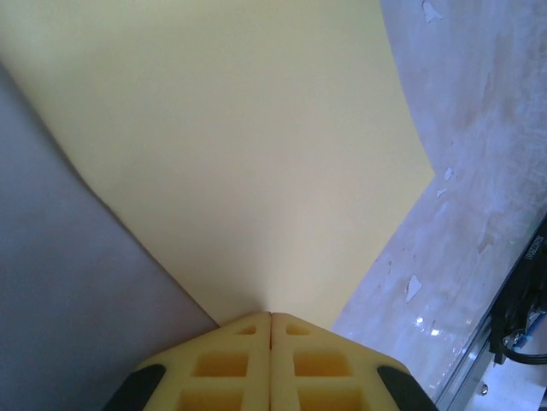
Prompt: depth of pixel 208,320 relative to pixel 82,50, how much more
Response: about 1.1 inches

Prompt: Can you estimate how far pixel 208,320 is from pixel 137,190?
Response: about 1.5 inches

Prompt: Pixel 82,50 to pixel 238,34, how far?
Response: about 1.3 inches

Prompt: What's the distance to pixel 223,107 from the camera position?
Response: about 2.9 inches

Prompt: For pixel 244,321 and pixel 137,190, whose distance to the camera is larger?
Response: pixel 244,321

